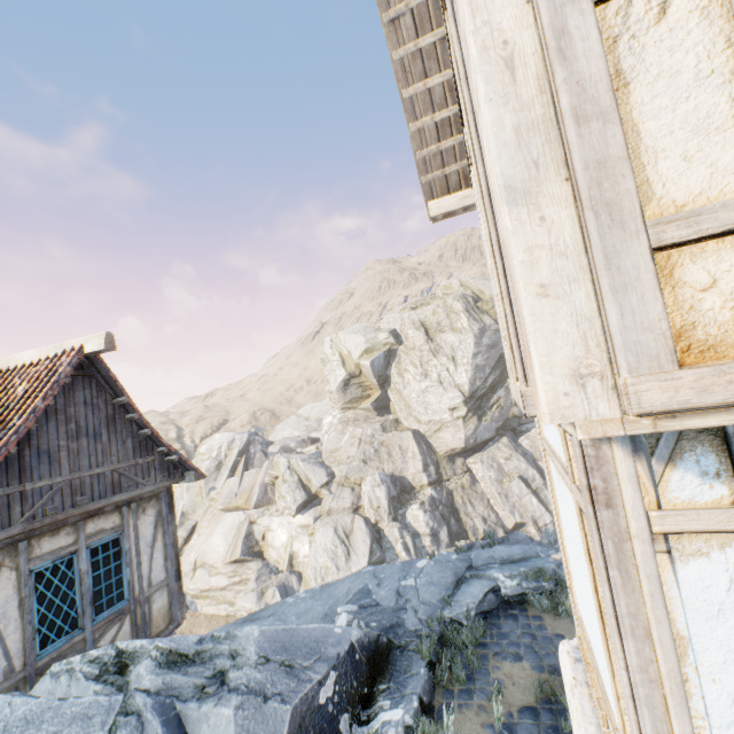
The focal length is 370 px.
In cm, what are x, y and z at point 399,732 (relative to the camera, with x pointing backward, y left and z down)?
(-452, -40, 450)

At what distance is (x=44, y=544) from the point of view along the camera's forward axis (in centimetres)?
586

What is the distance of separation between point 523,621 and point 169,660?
18.3ft

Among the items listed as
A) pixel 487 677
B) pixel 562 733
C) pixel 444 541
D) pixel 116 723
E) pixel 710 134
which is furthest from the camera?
pixel 444 541

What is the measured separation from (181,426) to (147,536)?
55.5 meters

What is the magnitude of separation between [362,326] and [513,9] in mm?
39672

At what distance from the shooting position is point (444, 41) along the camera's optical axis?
4.71 metres

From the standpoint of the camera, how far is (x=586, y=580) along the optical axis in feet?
8.93

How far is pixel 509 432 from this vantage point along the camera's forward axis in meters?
32.8

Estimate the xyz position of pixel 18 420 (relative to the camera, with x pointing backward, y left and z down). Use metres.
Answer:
(-5.63, 5.34, 0.82)

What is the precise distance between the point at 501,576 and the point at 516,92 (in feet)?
26.6

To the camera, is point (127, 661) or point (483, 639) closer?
point (127, 661)

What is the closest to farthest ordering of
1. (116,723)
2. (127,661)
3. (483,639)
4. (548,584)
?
(116,723) → (127,661) → (483,639) → (548,584)

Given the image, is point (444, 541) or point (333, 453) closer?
point (444, 541)

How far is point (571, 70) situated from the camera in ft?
4.22

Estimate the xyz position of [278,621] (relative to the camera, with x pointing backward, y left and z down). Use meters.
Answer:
(-7.33, 1.78, 5.08)

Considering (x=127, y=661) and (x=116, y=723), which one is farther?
(x=127, y=661)

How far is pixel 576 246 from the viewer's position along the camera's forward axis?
4.36 feet

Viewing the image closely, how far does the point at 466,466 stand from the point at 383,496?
8163mm

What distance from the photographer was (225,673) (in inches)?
169

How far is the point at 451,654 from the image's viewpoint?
5.59m

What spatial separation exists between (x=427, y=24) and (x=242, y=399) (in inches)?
2727

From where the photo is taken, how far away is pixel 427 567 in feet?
26.7
